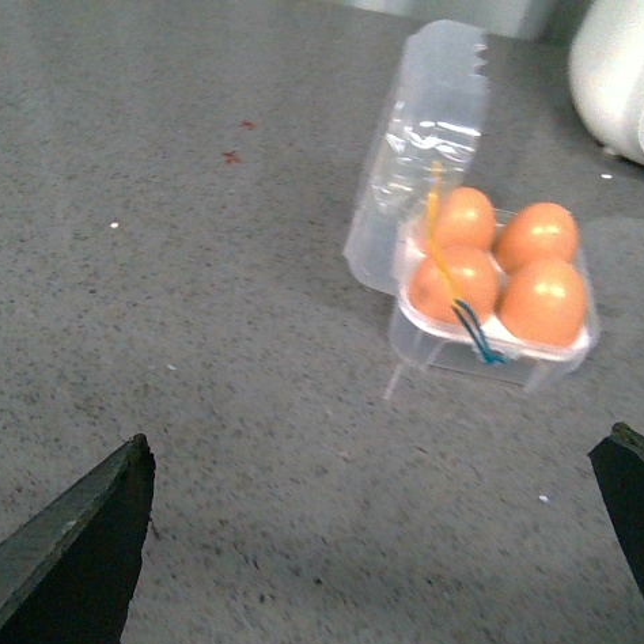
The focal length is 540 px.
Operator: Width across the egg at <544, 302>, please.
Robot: 39 mm
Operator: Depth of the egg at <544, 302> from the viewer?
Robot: 254 mm
